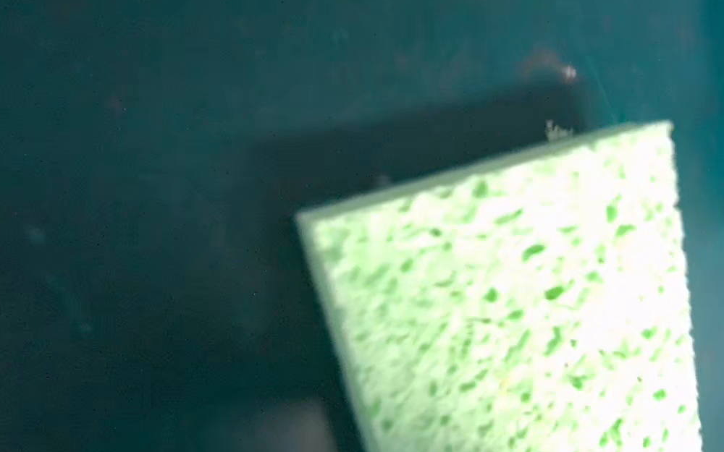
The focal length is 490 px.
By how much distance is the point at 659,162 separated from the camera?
82mm

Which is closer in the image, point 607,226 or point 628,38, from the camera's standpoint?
point 607,226

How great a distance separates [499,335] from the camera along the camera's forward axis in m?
0.08

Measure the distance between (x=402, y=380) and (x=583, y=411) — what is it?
36mm

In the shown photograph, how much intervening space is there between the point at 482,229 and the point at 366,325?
0.074 ft

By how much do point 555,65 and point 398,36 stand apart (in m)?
0.04

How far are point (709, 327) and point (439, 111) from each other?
100 mm

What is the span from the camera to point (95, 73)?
0.08m

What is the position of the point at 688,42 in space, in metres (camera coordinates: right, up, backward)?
(0.083, 0.044, -0.111)

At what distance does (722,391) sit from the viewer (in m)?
0.12

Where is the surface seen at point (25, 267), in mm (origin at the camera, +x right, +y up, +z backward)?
(-45, -6, -81)

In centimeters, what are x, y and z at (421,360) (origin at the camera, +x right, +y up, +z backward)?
(1.0, -2.0, -7.5)

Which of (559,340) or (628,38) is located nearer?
(559,340)

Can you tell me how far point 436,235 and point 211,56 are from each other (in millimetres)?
44

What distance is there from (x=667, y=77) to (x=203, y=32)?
10.3 cm

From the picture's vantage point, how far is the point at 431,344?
7.5 centimetres

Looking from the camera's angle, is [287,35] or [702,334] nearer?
[287,35]

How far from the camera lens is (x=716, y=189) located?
11.8 centimetres

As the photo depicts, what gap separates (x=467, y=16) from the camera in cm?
9.5

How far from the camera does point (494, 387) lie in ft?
0.25

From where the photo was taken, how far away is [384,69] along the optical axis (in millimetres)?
92
